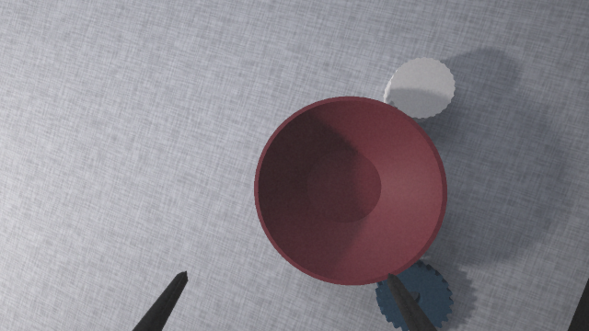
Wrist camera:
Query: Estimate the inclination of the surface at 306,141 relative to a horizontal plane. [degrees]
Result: around 47°
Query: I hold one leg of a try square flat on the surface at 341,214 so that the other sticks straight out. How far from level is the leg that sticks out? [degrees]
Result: around 90°
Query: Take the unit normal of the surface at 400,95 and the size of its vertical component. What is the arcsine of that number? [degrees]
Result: around 90°
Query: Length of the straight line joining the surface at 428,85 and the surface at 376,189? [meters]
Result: around 0.092m
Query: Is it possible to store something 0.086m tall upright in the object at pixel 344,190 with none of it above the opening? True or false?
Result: false
